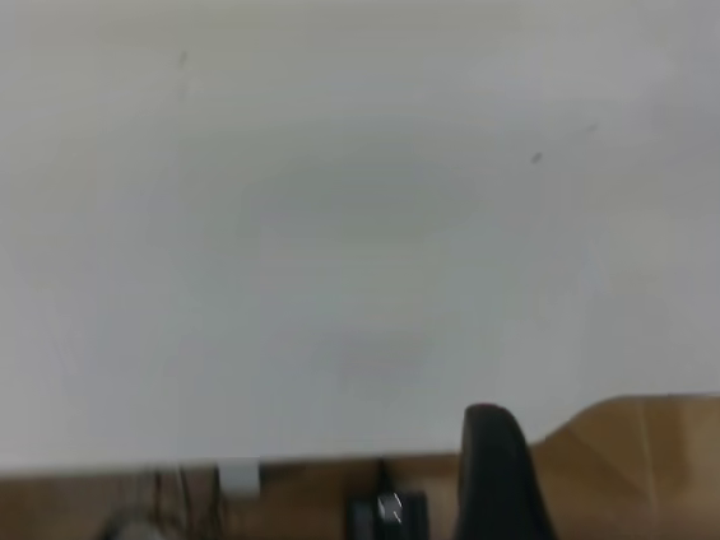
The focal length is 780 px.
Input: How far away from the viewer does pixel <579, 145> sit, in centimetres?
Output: 44.4 centimetres
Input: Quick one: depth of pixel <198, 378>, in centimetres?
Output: 41.3 centimetres
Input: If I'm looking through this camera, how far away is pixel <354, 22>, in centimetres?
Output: 46.6 centimetres
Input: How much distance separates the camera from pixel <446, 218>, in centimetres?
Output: 43.4 centimetres
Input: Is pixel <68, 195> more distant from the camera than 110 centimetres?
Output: no
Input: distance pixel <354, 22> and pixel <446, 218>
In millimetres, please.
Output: 132 millimetres
